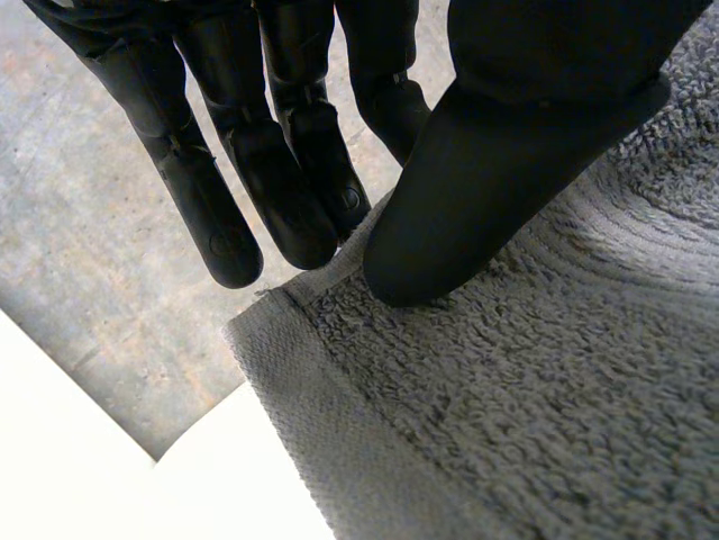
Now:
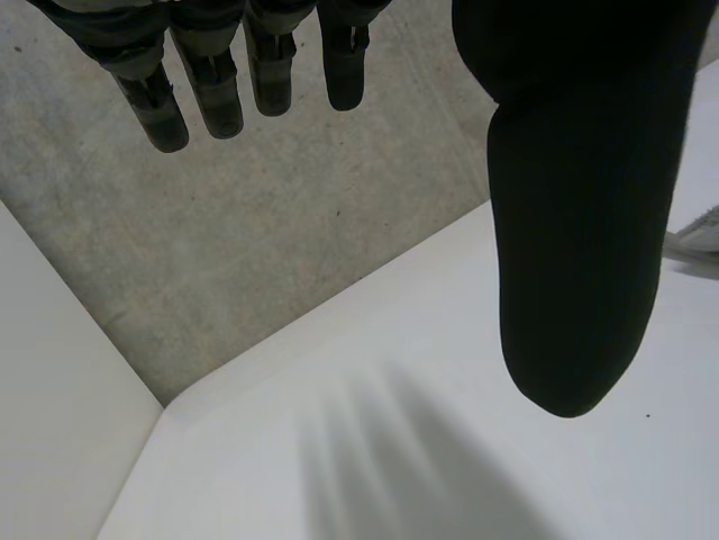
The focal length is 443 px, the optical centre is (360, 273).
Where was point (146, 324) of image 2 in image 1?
[124, 361]
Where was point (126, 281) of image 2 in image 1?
[93, 312]
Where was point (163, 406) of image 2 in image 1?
[156, 459]
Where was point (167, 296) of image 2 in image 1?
[145, 323]
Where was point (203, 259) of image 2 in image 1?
[183, 272]
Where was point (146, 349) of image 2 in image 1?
[128, 392]
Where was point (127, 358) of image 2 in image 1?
[106, 406]
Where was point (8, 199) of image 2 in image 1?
out of view
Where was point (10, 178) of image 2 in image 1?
out of view
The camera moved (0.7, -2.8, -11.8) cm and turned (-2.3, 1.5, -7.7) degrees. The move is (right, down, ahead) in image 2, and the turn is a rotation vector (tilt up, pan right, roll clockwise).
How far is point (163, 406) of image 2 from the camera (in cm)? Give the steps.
Same point in image 1: (156, 459)
Lens distortion: small
With the camera's turn undone = (156, 459) rotated by (2.3, -1.5, 7.7) degrees = (123, 411)
Disparity in x = 123 - 163 = -40 px
Pixels from centre = 123 - 360 = -237 px
Depth = (focal length * move right - pixels from centre * move ahead) / disparity = (443 * 0.7 - (-237) * (-11.8)) / (-40) = (310.1 - 2796.6) / (-40) = -2486.5 / (-40) = 62.2 cm
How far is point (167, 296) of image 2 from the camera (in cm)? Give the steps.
Same point in image 1: (145, 323)
Lens distortion: small
With the camera's turn undone = (145, 323) rotated by (2.3, -1.5, 7.7) degrees = (127, 275)
Disparity in x = 127 - 167 = -40 px
Pixels from centre = 127 - 360 = -233 px
Depth = (focal length * move right - pixels from centre * move ahead) / disparity = (443 * 0.7 - (-233) * (-11.8)) / (-40) = (310.1 - 2749.4) / (-40) = -2439.3 / (-40) = 61.0 cm
